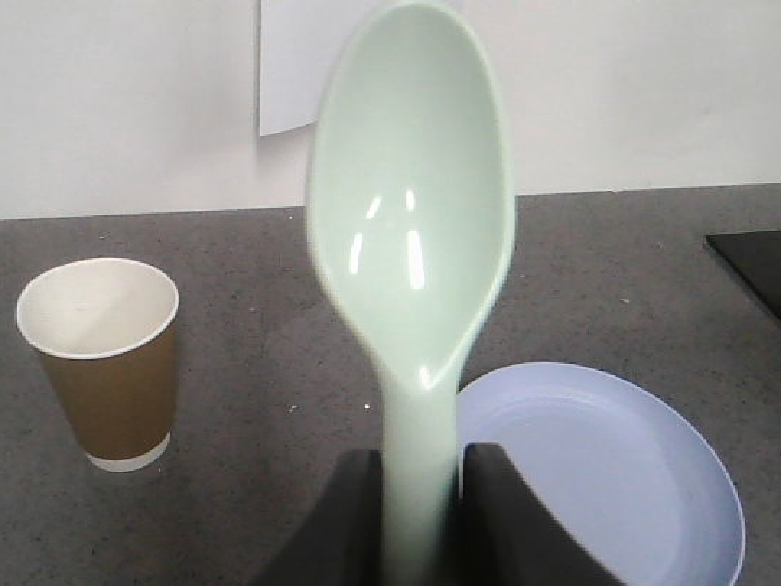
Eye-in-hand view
The cup less wide than 50 mm? (Y/N)
N
Can you estimate how long the cup is? No need to be exact.
138 mm
